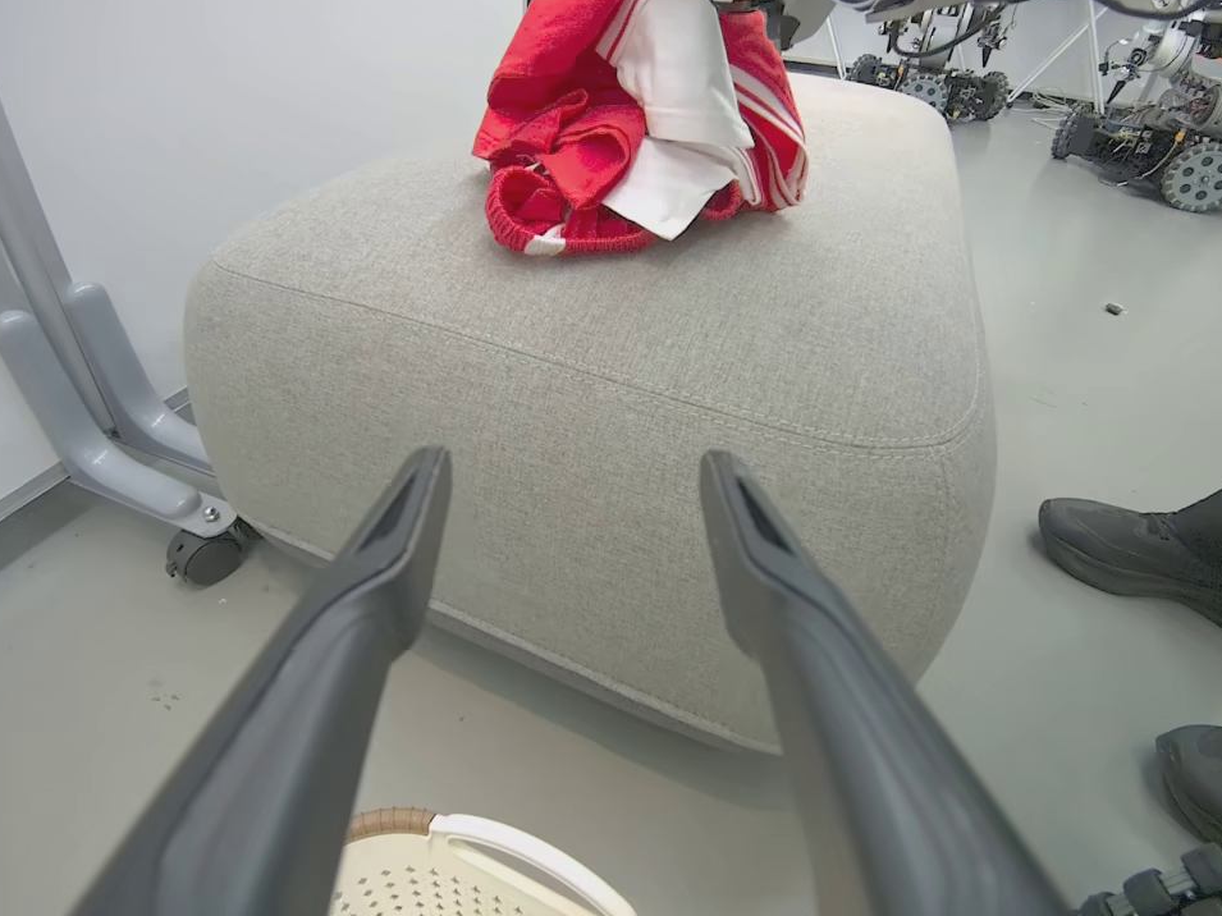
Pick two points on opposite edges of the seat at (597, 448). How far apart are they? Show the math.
Physical size: about 52.8 cm
Edges: (244, 515), (989, 375)
Apparent size = sqrt((989 - 244)^2 + (515 - 375)^2) = 758 px
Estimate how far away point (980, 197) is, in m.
1.72
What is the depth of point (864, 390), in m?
0.31
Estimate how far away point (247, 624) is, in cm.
56.7
